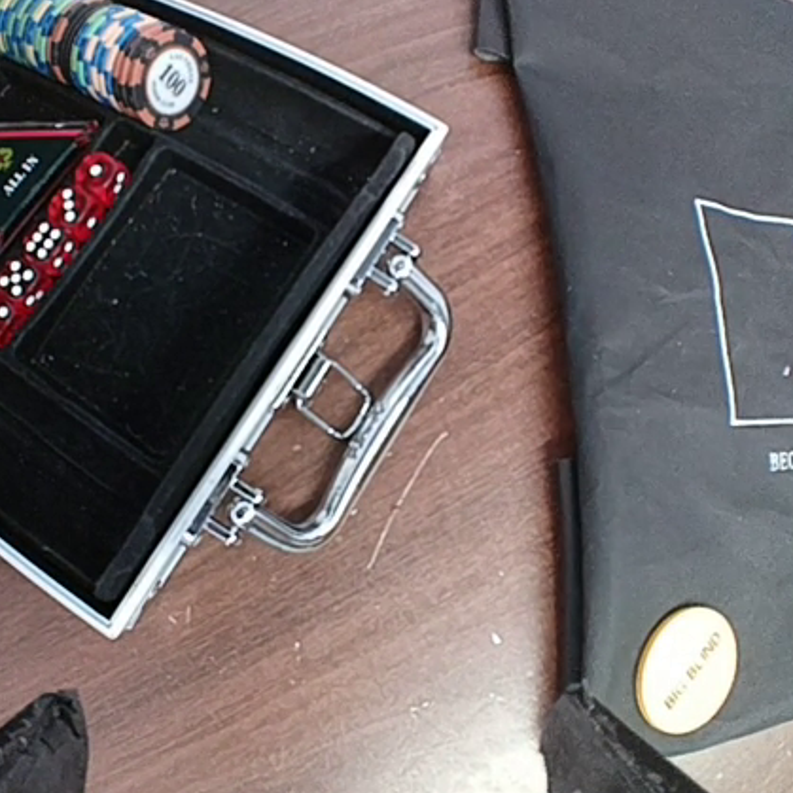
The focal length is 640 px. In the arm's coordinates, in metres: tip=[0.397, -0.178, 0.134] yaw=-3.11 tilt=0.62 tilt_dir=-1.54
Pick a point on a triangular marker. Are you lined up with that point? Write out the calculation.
Triangular marker: at (23, 161)
Going straight down, the gripper lands at: (320, 621)
Gap right in the image ≈ -0.118 m
Gap up in the image ≈ 0.174 m
Image right, in the arm's axes = (cos(yaw), sin(yaw)) = (cos(-3.11), sin(-3.11)) = (-1.000, -0.032)
Image up, in the arm's axes = (-sin(yaw), cos(yaw)) = (0.032, -1.000)
Move = gap right × image right + gap up × image up = -0.118 × (-1.000, -0.032) + 0.174 × (0.032, -1.000) = (0.124, -0.170) m
Target = tip + move = (0.397, -0.178) + (0.124, -0.170) = (0.521, -0.348) m
Distance to move = √(0.124² + (-0.170)²) = 0.210 m
Lined up (within 0.02 m)? 0.210 ≥ 0.02, so no
